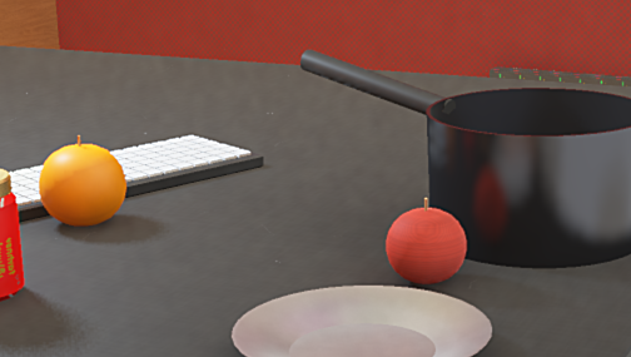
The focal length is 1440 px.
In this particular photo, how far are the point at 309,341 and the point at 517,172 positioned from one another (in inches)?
9.92

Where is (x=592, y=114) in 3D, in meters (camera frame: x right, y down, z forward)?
(0.261, -0.060, 1.345)

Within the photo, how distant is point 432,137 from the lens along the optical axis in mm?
1251

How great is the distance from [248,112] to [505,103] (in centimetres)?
54.0

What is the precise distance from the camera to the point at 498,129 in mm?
1369

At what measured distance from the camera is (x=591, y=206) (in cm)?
119.5

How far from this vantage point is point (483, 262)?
1.224 meters

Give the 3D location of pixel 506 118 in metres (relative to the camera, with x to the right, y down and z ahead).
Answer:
(0.182, -0.057, 1.368)

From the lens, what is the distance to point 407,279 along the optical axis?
3.838 feet

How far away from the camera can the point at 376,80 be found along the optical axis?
136.7 cm

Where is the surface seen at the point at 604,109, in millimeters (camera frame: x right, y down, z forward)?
(269, -64, 1336)

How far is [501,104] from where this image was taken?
4.474 ft

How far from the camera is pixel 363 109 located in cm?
183.0

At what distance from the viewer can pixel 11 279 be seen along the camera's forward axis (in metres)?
1.165
